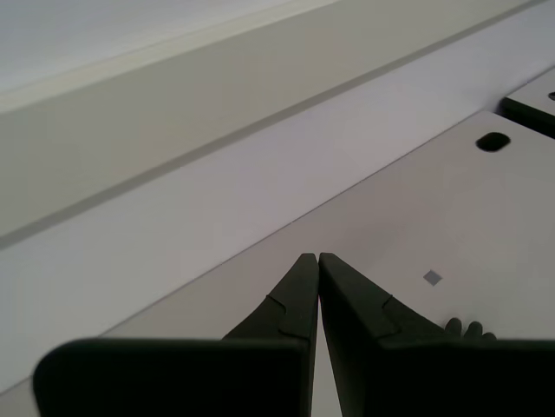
Say how much deeper the point at <420, 306> sits than the point at <349, 296>. Give it in centimeters. Tell me briefly.
Answer:
42.7 centimeters farther.
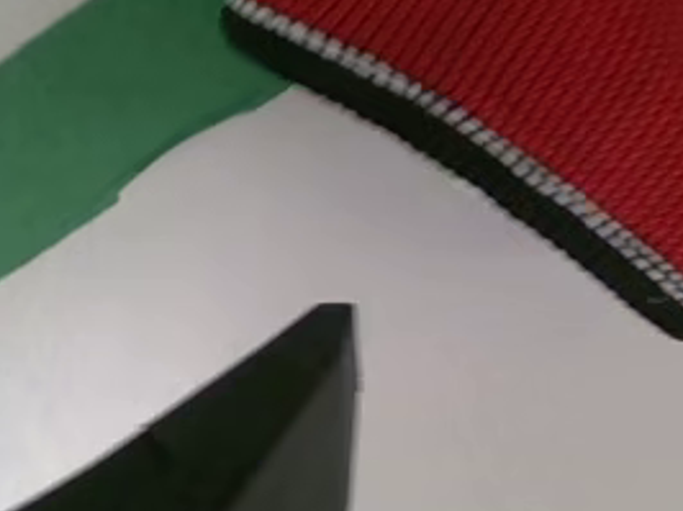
Say how much deeper the point at <350, 150> sits than the point at <632, 157>. Give it in centimeters. Tell me briefly.
Answer:
2.1 centimeters farther.
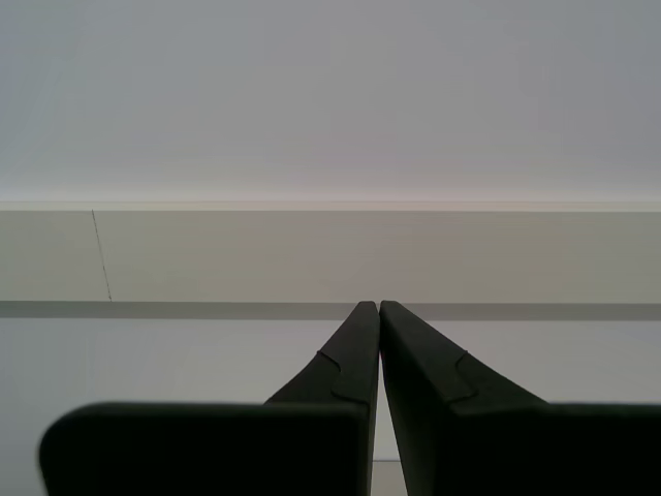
Say how much deeper the point at <246, 24> sits than the point at <421, 439>. Give it in centimeters. Tell me briefly.
Answer:
33.7 centimeters farther.
